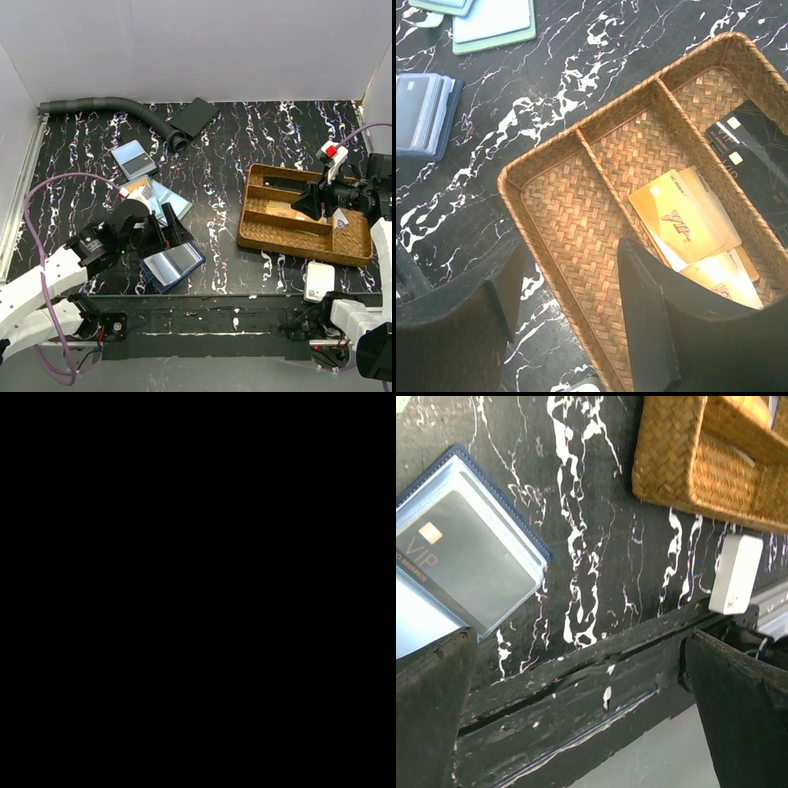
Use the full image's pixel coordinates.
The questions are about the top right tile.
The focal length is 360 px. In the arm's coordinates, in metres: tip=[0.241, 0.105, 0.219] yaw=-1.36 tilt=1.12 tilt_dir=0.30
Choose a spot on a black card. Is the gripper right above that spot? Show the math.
Black card: pixel (776, 184)
Spot straight below the gripper: (605, 265)
Gap right in the image ~ 0.160 m
Gap up in the image ~ 0.069 m
Image right, in the arm's axes = (cos(yaw), sin(yaw)) = (cos(-1.36), sin(-1.36)) = (0.209, -0.978)
Image up, in the arm's axes = (-sin(yaw), cos(yaw)) = (0.978, 0.209)
Move = gap right * image right + gap up * image up = 0.160 * (0.209, -0.978) + 0.069 * (0.978, 0.209) = (0.101, -0.142) m
Goal = tip + move = (0.241, 0.105) + (0.101, -0.142) = (0.342, -0.037) m
Length of the move = sqrt(0.101**2 + (-0.142)**2) = 0.174 m
Lined up (within 0.02 m)? 0.174 >= 0.02, so no
